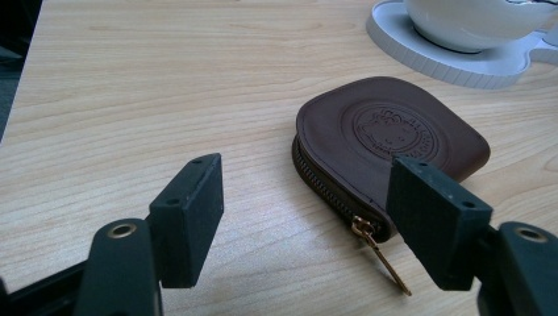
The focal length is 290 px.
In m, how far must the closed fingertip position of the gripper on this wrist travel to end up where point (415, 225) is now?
0.044

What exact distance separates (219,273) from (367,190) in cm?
7.7

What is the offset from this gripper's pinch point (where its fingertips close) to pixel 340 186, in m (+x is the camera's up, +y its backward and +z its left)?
(-0.006, -0.024, -0.020)

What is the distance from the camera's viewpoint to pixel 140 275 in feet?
0.169

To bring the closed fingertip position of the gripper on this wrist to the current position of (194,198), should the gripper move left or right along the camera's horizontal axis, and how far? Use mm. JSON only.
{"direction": "left", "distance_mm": 31}

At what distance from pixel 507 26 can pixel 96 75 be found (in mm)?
324

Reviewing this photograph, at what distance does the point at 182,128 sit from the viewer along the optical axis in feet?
0.576

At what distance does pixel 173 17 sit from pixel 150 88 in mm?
110

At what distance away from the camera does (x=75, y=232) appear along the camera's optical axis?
0.125 m

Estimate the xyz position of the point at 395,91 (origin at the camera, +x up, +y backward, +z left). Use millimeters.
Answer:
(44, -187, -76)

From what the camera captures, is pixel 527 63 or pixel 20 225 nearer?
pixel 20 225

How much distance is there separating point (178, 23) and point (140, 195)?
7.35 inches

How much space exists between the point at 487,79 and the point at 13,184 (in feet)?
1.152

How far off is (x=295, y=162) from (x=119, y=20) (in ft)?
0.687

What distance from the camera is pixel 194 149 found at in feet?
0.545

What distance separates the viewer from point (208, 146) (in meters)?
0.169

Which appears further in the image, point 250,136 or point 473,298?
point 250,136

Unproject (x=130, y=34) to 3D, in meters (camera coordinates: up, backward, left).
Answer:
(0.103, -0.236, 0.123)

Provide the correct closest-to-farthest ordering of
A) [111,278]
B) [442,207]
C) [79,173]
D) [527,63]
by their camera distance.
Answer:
[111,278] → [442,207] → [79,173] → [527,63]

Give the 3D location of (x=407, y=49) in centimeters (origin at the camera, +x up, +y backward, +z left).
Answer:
(10.3, -26.8, -12.1)

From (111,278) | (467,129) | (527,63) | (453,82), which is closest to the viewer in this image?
(111,278)

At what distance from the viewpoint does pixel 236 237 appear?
135mm

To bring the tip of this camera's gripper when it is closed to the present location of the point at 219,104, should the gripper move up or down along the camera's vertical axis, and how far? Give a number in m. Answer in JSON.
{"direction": "up", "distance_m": 0.044}

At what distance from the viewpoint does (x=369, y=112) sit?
170 millimetres

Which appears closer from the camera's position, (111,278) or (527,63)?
(111,278)

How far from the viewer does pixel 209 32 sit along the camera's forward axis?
25.8cm

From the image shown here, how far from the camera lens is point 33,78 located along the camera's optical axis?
0.184 m
